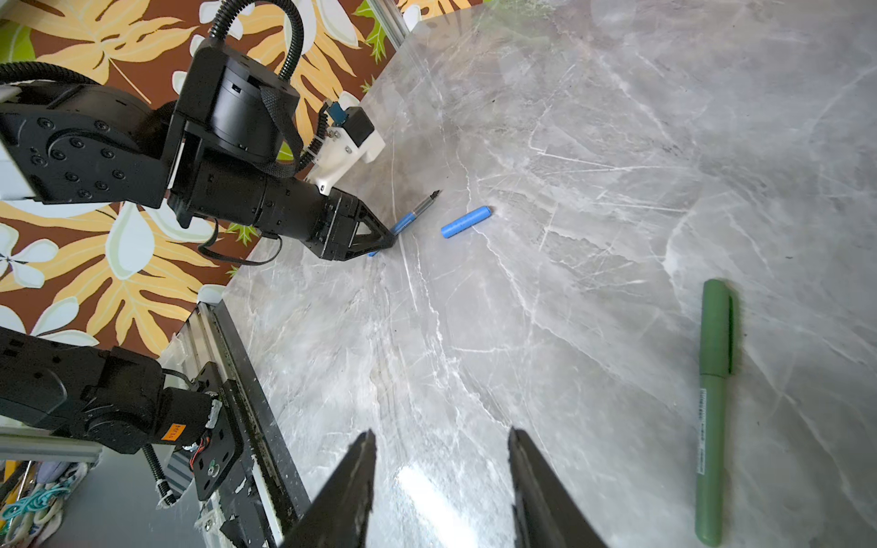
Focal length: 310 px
If this photo were flipped vertically, which side of the blue pen at pixel (421, 208) would the green pen at pixel (717, 316) appear on, right or left?
Answer:
right
Scanning the photo from the right edge inward, does the blue pen at pixel (421, 208) show up earlier than the green pen at pixel (717, 316)?
Answer:
no
A rope from the camera is just long enough to reach the green pen at pixel (717, 316). Would it reach the blue pen at pixel (421, 208) too?
Answer:
no
